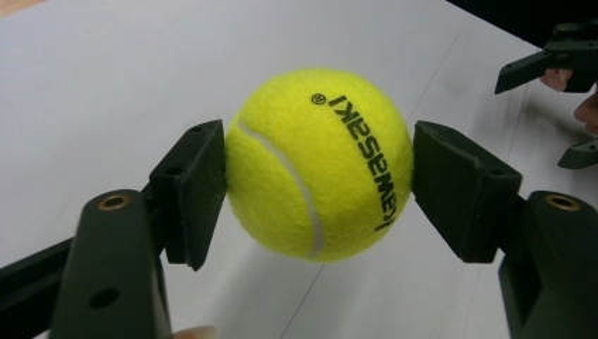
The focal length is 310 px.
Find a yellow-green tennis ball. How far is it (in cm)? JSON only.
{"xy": [320, 156], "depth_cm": 8.0}
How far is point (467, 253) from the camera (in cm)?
7.5
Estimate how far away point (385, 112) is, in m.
0.090
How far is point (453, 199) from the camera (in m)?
0.080
